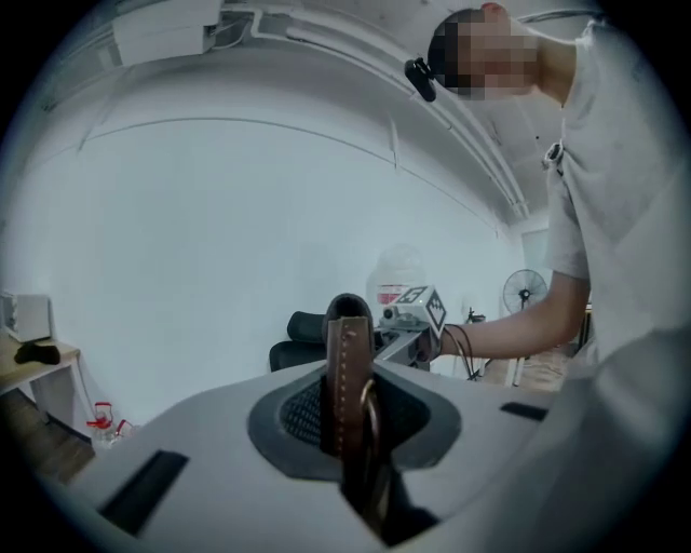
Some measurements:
> Is the surface at x=389, y=278 in excess of 13 inches from the lens?
yes
> Is the surface at x=303, y=154 in excess of 20 inches from the lens?
yes
> Is the surface at x=302, y=254 in excess of 10 inches from the lens?
yes
